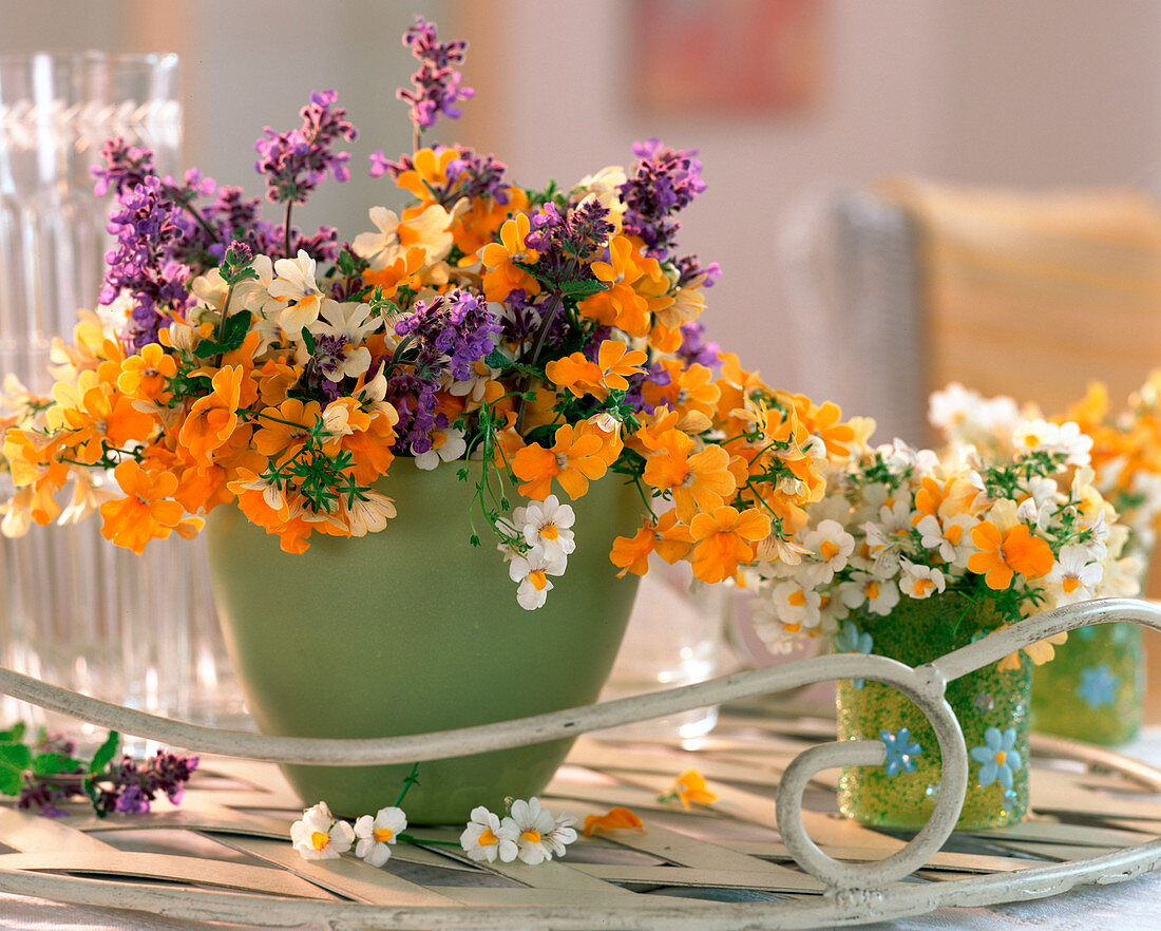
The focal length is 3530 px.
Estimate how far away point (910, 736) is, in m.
1.104
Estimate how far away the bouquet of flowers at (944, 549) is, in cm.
108.7
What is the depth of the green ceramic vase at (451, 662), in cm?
107.1
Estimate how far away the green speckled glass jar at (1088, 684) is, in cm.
124.3
